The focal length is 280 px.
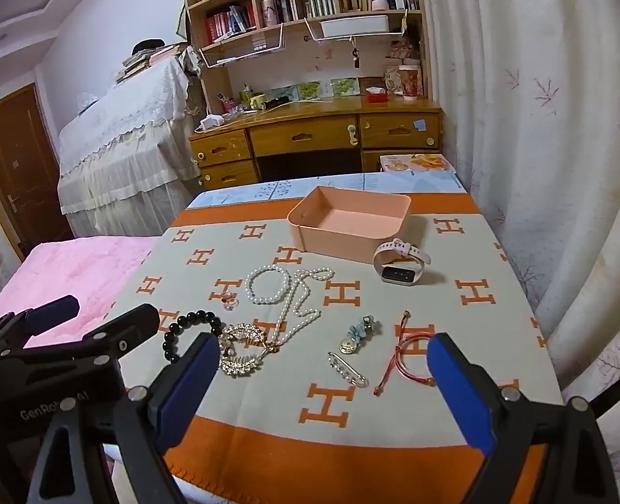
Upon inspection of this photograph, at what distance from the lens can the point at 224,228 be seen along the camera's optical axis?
1.782 feet

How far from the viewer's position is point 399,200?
17.24 inches

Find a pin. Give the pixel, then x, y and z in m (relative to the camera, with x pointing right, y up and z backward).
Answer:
[348, 370], at (0.039, -0.121, -0.266)

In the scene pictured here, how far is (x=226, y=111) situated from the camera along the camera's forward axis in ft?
4.805

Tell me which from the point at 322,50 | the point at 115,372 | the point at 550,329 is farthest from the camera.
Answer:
the point at 322,50

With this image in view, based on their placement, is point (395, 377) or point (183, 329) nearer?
point (395, 377)

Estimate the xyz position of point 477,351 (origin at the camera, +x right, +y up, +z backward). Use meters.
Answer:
(0.177, -0.106, -0.244)

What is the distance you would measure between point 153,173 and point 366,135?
1.102 meters

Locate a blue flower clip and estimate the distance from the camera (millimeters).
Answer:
(359, 334), 287 millimeters

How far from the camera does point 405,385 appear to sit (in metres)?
0.238

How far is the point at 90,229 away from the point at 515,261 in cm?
246.4

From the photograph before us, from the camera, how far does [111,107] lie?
1292 mm

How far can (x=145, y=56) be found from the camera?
1139 mm

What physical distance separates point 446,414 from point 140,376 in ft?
1.185

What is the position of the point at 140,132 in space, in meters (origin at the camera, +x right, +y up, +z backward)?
(-0.954, 0.666, -1.242)

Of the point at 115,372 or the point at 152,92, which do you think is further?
the point at 152,92

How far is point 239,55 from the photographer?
134.1cm

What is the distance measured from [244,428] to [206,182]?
136.4cm

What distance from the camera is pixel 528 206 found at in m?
0.379
